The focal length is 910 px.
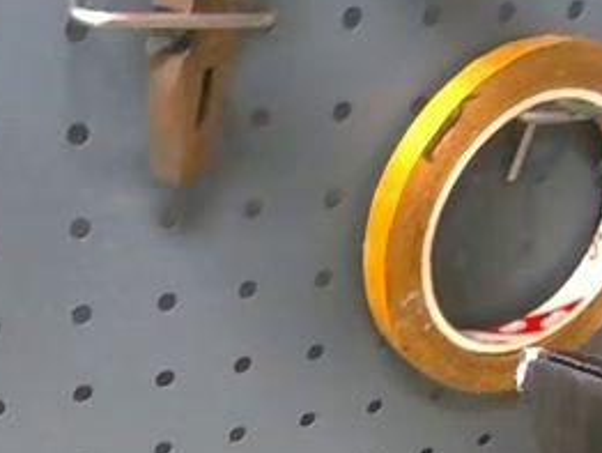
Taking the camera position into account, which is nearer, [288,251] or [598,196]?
[288,251]

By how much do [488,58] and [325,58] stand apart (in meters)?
0.046

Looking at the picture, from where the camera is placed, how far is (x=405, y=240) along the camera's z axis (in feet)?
0.841

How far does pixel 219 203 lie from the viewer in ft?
0.796

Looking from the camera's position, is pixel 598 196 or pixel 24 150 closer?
pixel 24 150

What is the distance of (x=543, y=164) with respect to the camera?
285 mm

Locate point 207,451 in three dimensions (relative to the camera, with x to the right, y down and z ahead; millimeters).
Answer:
(-28, 69, 273)

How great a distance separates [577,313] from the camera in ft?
0.975

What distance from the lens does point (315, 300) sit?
0.270 m

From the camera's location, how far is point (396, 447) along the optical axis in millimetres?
310

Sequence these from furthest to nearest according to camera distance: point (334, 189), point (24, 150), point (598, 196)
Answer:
1. point (598, 196)
2. point (334, 189)
3. point (24, 150)

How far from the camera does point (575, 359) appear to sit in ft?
0.347

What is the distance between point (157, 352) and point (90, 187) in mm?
55

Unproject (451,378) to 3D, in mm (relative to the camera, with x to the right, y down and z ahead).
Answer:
(46, 47, 289)

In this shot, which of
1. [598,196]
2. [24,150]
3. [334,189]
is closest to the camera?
[24,150]

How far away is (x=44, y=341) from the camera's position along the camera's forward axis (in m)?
0.233

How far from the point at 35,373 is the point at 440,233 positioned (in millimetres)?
124

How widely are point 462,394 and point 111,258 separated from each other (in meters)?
0.138

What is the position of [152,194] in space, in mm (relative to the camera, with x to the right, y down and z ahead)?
(-38, -8, 232)

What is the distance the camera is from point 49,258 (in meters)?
0.225

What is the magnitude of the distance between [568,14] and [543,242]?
0.069 meters

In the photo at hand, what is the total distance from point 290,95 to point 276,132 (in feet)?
0.033
